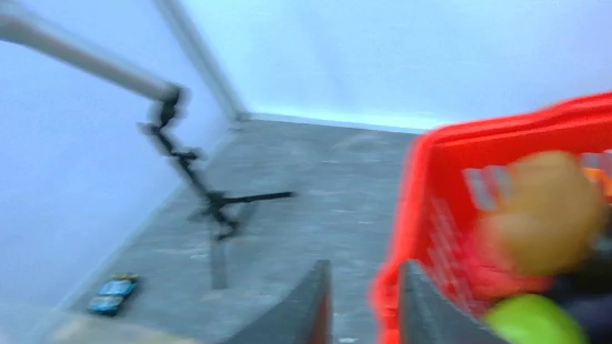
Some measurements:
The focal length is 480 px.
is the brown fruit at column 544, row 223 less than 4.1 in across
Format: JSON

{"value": true}

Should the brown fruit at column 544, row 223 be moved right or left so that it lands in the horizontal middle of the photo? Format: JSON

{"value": "left"}

